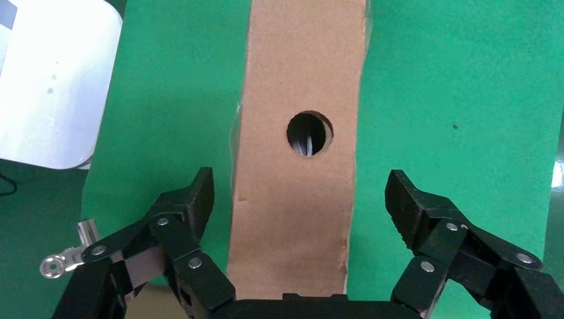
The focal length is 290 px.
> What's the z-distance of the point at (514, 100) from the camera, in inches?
15.2
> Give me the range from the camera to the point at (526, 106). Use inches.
15.2
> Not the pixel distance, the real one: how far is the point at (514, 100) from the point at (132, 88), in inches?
19.9
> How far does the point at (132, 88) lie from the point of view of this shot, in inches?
14.7
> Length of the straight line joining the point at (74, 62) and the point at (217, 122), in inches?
9.4
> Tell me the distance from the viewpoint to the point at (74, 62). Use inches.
16.3
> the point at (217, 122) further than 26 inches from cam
no
